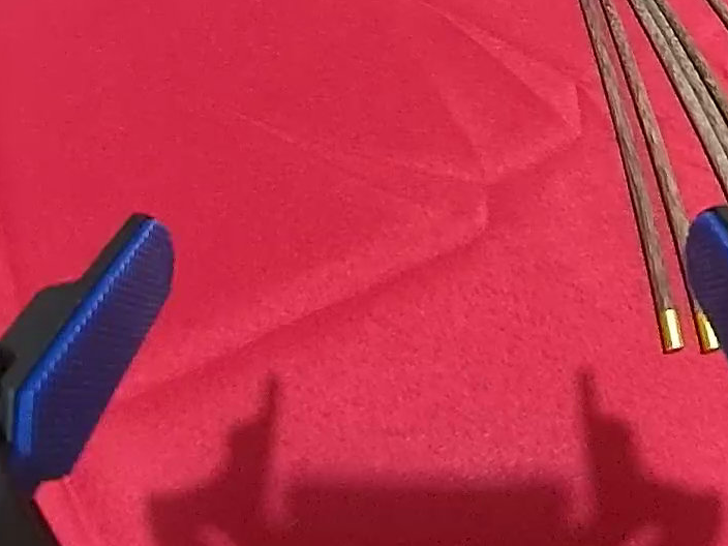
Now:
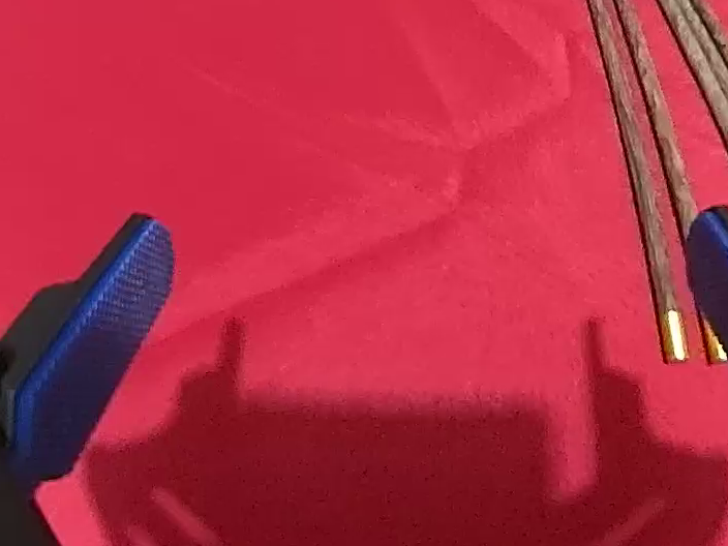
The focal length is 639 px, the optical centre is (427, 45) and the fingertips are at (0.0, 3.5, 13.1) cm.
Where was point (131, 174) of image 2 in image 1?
[192, 208]
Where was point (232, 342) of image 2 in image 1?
[295, 351]
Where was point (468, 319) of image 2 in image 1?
[496, 323]
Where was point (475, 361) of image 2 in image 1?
[502, 360]
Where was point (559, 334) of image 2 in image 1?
[574, 336]
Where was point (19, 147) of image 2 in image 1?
[99, 191]
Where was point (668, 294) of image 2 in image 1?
[665, 296]
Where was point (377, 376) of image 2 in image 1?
[417, 379]
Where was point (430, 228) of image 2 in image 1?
[464, 249]
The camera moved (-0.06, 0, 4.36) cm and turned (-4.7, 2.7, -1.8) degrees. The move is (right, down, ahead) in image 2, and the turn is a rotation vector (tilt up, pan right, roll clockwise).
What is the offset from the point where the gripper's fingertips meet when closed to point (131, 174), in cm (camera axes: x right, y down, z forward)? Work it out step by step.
In image 1: (192, 208)
Lens distortion: too large to triangulate
Depth ≈ 20.8 cm
Right of the camera ≈ -10.6 cm
Down from the camera ≈ 4.6 cm
From the fingertips = (right, down, depth) - fingertips = (-10.6, 4.6, 20.8) - (0.0, 3.5, 13.1) = (-10.6, 1.1, 7.7) cm
Between the fingers? no
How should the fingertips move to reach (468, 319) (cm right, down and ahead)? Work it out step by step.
In image 1: (496, 323)
Lens distortion: too large to triangulate
Depth ≈ 17.8 cm
Right of the camera ≈ 1.2 cm
Down from the camera ≈ 8.2 cm
From the fingertips = (right, down, depth) - fingertips = (1.2, 8.2, 17.8) - (0.0, 3.5, 13.1) = (1.2, 4.7, 4.7) cm
Between the fingers? no
